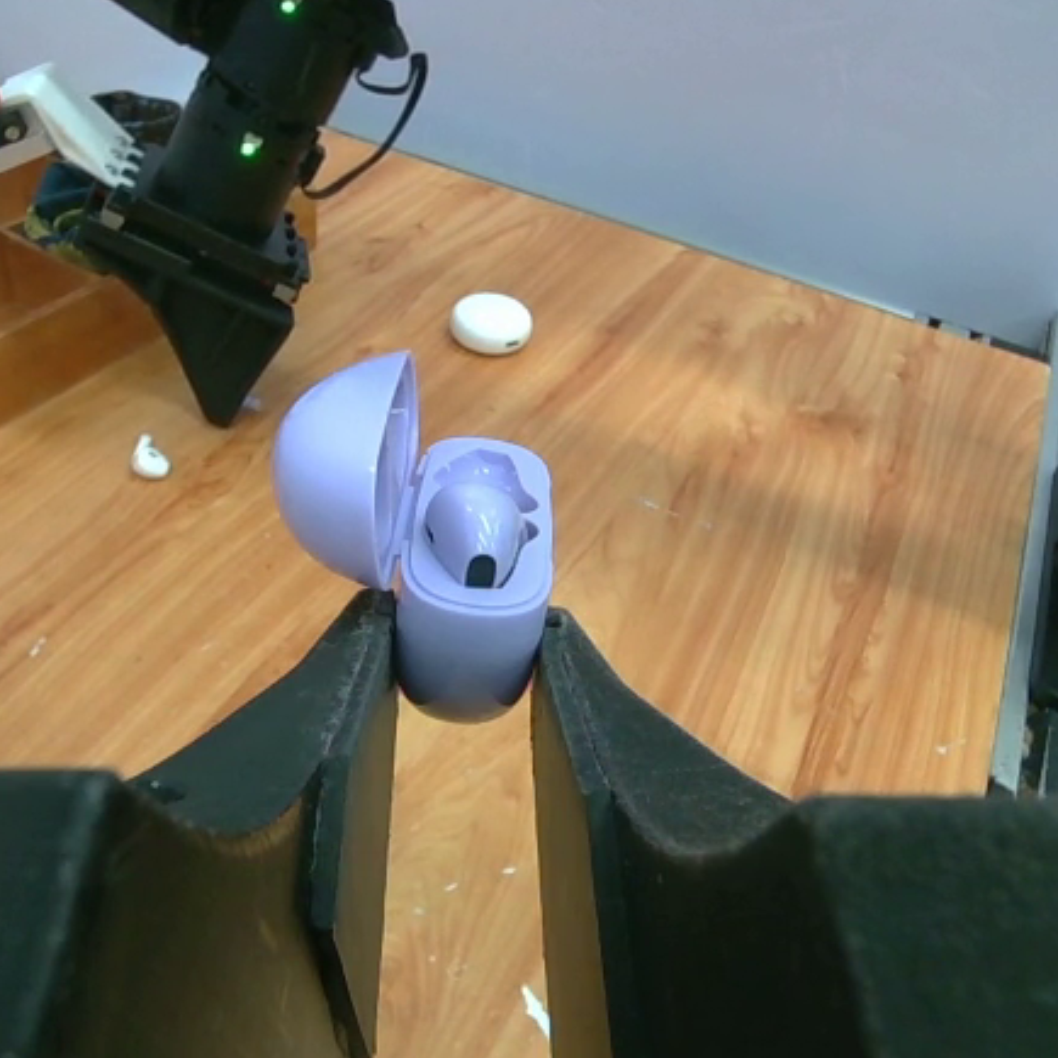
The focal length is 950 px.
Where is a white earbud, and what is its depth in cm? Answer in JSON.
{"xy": [149, 463], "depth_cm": 45.6}
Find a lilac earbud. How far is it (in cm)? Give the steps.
Pixel: (473, 524)
Edges: (474, 482), (474, 587)
Apparent span = 587 - 482 = 105 px
Actual span ≈ 1.4 cm
Depth = focal length · actual span / apparent span = 950 · 1.4 / 105 = 12.7 cm
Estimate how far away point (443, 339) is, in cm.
57.7
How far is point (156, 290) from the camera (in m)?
0.428
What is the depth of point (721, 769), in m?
0.083
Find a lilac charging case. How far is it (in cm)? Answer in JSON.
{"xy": [353, 487], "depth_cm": 11.8}
